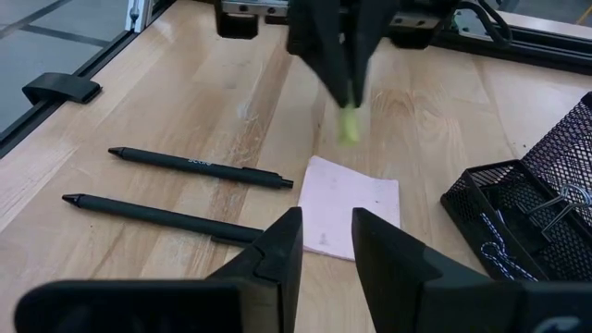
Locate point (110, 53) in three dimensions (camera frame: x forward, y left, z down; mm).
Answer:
(318, 200, -123)

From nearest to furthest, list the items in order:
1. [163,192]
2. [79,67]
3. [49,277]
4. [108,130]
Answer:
[49,277] < [163,192] < [108,130] < [79,67]

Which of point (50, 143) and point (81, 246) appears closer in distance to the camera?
point (81, 246)

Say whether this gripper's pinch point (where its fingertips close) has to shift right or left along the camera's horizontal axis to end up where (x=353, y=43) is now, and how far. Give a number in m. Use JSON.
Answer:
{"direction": "right", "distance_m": 0.027}

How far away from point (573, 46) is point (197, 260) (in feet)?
1.85

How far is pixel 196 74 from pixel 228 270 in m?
0.29

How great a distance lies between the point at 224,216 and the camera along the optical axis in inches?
8.31

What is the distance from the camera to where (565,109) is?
347mm

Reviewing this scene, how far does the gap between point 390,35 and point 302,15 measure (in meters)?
0.10

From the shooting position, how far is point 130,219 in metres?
0.20

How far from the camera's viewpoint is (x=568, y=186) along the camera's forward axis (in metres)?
0.20

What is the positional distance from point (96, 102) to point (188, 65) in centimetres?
9.7

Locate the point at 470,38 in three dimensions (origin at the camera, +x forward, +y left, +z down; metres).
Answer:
(0.398, -0.233, -0.174)

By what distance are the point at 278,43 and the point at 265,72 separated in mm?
66

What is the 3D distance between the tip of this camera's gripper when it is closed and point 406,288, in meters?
0.05

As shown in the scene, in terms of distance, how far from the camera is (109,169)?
22.5cm

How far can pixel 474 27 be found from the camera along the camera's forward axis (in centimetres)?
40.7

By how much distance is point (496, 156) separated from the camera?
0.28m

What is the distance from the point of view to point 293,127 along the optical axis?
10.91 inches

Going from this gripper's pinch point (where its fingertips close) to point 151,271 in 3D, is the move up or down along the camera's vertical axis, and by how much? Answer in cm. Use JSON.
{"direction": "down", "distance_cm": 4.5}

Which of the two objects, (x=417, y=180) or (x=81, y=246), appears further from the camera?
(x=417, y=180)

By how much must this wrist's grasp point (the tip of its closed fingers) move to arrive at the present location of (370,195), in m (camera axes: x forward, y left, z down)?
(0.125, -0.047, 0.004)

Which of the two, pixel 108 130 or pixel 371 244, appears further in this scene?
pixel 108 130

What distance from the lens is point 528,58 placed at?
0.41 metres

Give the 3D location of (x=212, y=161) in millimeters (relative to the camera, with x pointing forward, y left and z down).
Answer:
(241, 68, -5)

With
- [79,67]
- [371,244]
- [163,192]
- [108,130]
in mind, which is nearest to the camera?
[371,244]

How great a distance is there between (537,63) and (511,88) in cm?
9.0
